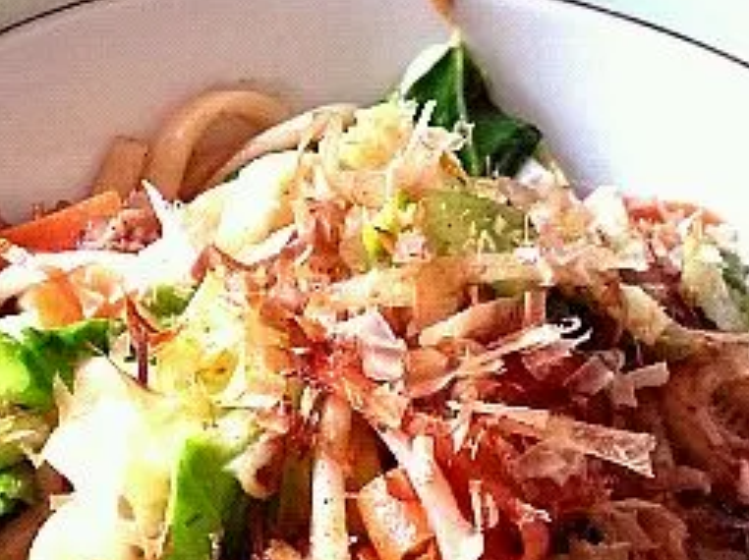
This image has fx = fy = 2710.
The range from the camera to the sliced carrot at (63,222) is 0.474 m.
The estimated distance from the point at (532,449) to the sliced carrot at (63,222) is 0.104 m.
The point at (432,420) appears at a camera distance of 0.412 m.
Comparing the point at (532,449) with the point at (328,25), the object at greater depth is the point at (328,25).
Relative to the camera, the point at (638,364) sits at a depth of 0.440 m.
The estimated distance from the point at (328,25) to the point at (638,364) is 0.102 m.
